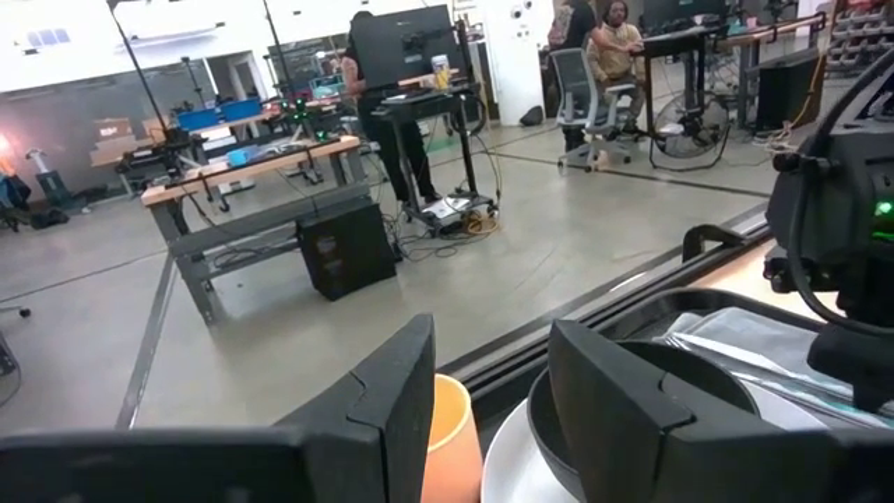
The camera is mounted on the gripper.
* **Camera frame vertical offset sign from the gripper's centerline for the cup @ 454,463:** Down.
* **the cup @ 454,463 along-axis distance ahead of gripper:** 5.8 inches.
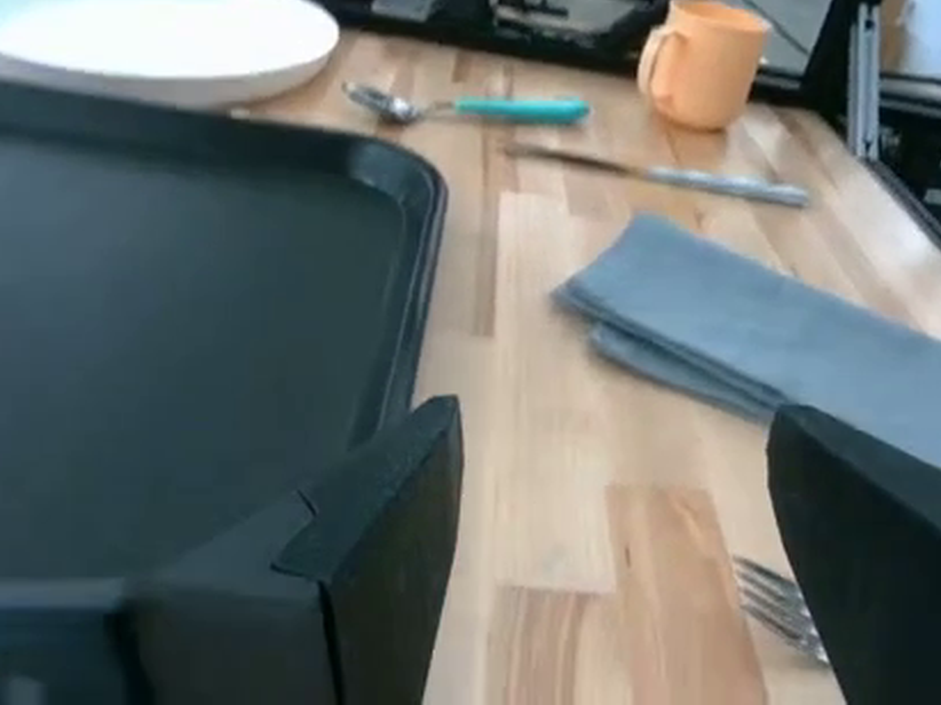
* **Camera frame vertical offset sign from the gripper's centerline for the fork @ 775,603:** Down.
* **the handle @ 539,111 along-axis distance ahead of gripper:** 13.4 inches.
